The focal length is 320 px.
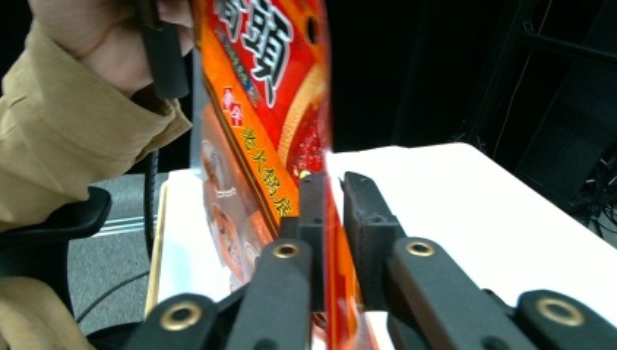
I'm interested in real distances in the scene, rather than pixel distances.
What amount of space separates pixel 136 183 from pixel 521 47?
175.0 cm

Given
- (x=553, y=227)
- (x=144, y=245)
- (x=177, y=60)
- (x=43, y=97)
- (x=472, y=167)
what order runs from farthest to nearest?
(x=144, y=245) > (x=472, y=167) > (x=553, y=227) > (x=43, y=97) > (x=177, y=60)

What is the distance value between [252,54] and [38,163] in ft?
0.894

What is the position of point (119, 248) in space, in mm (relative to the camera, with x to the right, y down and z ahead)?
(-709, 274, 1180)

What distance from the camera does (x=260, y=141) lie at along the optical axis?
13.5 centimetres

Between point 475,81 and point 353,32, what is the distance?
2.138ft

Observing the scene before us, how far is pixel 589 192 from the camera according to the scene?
144.6cm

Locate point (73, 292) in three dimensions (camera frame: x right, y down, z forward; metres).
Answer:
(-0.765, 0.382, 1.026)

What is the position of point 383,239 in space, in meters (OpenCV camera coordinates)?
(0.019, 0.016, 0.078)

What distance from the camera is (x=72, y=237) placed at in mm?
384

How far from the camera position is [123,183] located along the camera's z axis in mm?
1489

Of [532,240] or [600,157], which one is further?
[600,157]

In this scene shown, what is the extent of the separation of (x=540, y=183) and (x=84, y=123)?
1.764 m

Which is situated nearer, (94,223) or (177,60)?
(177,60)

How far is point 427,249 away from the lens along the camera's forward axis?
0.229 feet

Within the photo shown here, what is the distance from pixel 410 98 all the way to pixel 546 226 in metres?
1.112

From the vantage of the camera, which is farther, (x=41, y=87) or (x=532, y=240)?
(x=532, y=240)

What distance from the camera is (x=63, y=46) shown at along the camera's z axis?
0.223 m

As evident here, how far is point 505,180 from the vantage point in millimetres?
529

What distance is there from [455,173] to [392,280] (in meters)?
0.514

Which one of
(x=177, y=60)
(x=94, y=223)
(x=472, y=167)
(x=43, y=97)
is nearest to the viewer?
(x=177, y=60)

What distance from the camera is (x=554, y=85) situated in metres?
1.258

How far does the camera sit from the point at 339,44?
4.055 ft
